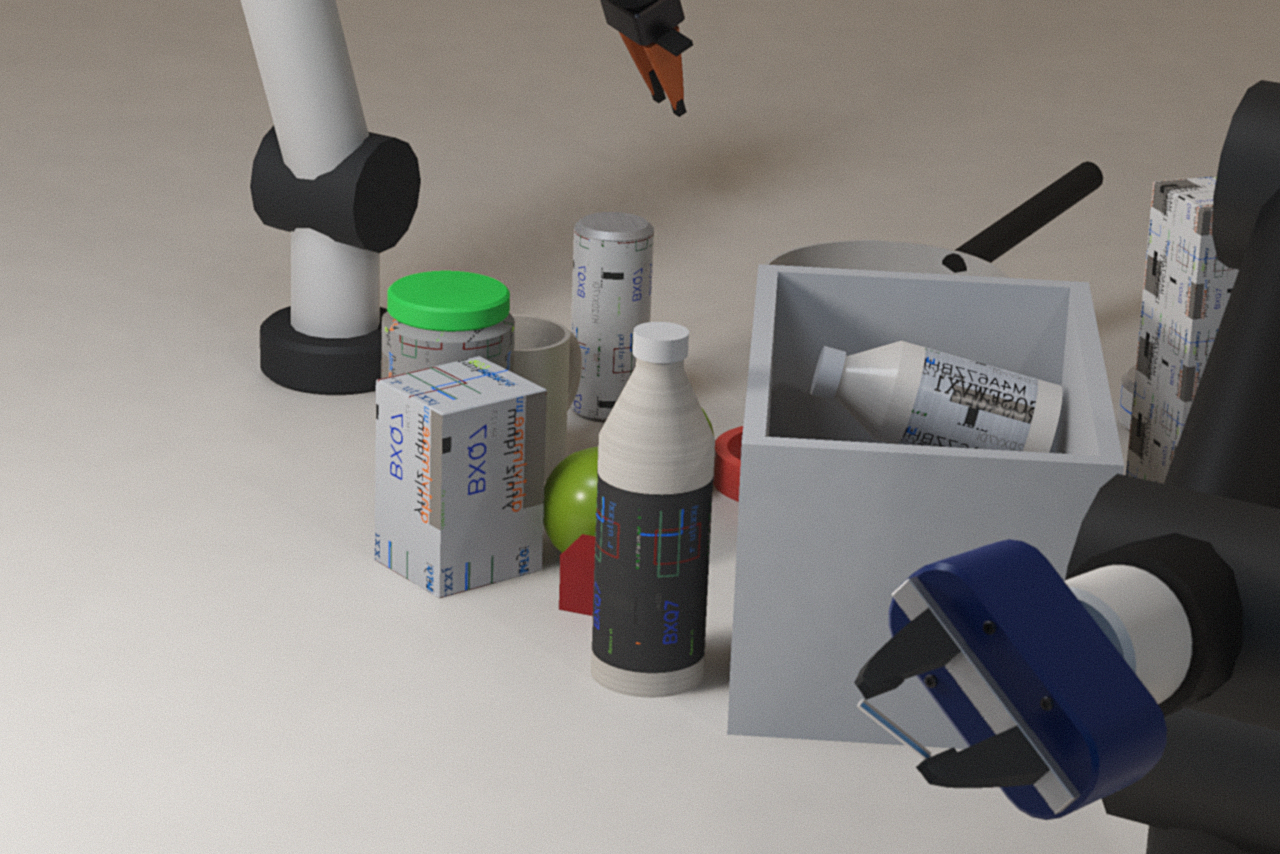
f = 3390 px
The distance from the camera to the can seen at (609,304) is 2.24 m.
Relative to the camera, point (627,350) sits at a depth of 2.25 m.
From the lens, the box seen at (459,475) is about 1.97 m away.
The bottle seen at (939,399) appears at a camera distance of 1.98 m.
